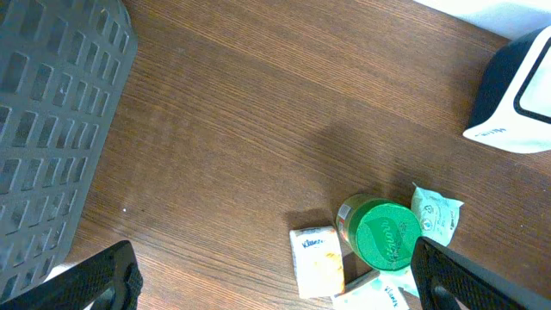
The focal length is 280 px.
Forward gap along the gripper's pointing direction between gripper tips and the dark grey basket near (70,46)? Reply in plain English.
Ignoring sideways offset, the dark grey basket near (70,46) is ahead of the fingertips along the gripper's pointing direction by 173 mm.

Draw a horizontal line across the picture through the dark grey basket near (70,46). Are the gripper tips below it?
Yes.

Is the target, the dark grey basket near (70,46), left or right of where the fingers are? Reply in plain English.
From the hand's current position, the dark grey basket near (70,46) is to the left.

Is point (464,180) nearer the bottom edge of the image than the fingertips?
No.

